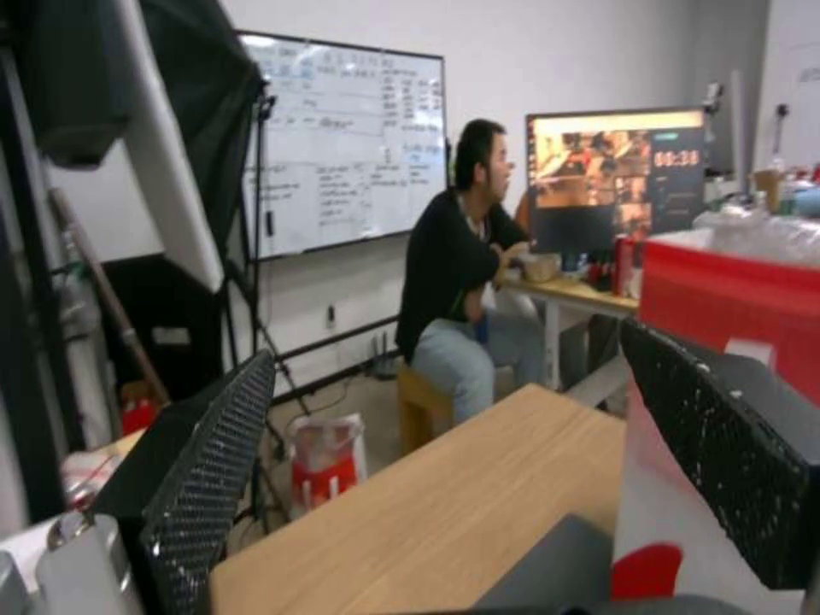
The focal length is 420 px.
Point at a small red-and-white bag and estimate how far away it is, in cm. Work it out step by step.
Position in the image: (325, 465)
Edge pixels: (292, 465), (365, 460)
Span in the image = sqrt((365 - 292)**2 + (465 - 460)**2) = 73 px
Actual span ~ 29.9 cm
Depth = focal length * actual span / span in the image = 420 * 29.9 / 73 = 172.0 cm
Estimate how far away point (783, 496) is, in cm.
6.8
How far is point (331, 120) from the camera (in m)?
2.397
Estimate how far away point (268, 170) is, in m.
2.220
